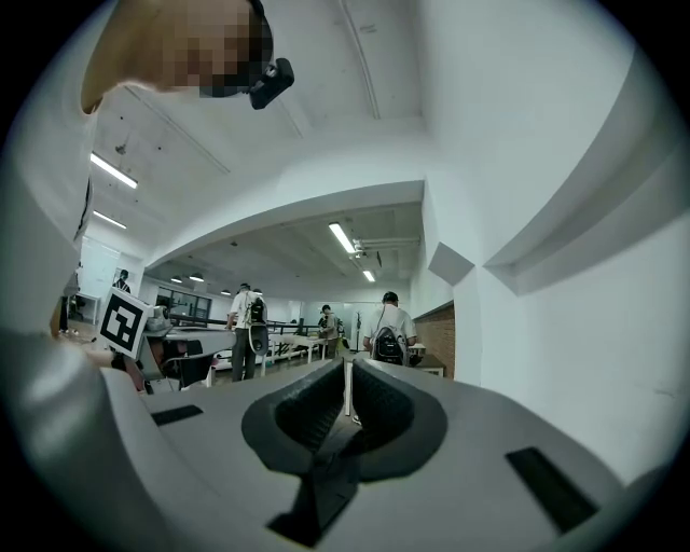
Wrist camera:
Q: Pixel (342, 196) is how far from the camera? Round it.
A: Somewhere near 123 cm.
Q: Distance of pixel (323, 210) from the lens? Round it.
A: That's 141 cm.
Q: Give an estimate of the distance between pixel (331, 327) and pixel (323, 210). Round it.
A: That's roughly 408 cm.
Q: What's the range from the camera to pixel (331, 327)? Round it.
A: Roughly 492 cm from the viewpoint.
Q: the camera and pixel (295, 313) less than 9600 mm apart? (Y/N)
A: Y.
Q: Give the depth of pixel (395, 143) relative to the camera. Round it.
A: Estimated at 115 cm.
